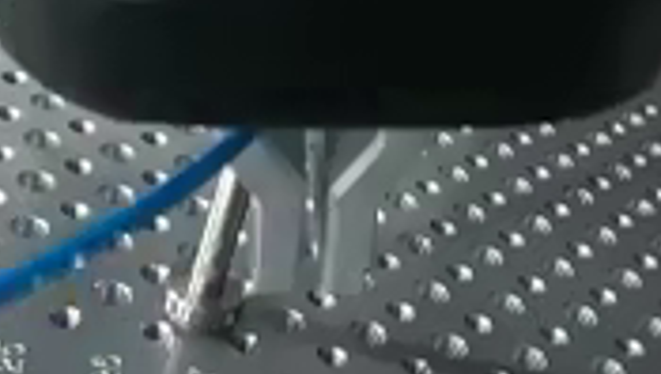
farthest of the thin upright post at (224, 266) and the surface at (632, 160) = surface at (632, 160)
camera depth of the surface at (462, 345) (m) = 0.27
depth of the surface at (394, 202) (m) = 0.32
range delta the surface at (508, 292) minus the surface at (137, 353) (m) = 0.06
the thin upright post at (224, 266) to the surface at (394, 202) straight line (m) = 0.08
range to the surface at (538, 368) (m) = 0.28
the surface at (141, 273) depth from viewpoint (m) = 0.26
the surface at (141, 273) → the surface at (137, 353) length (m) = 0.03
